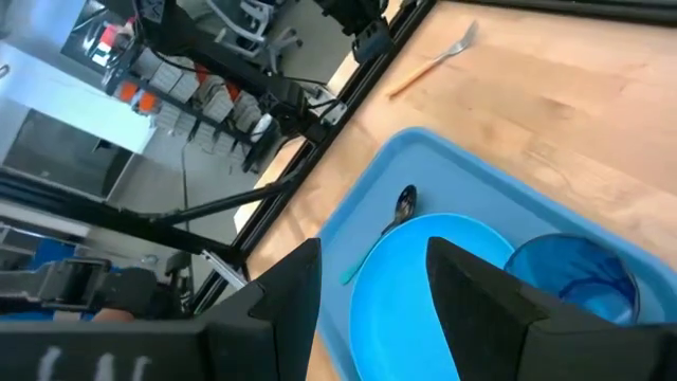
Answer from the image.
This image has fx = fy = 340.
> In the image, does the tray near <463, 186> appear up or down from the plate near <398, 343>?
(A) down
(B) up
(B) up
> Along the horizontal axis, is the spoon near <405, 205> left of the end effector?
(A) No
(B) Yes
(A) No
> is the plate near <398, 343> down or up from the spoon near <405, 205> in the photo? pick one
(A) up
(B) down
(B) down
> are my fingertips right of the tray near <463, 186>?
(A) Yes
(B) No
(B) No
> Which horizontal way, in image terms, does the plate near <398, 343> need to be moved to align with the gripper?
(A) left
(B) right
(A) left
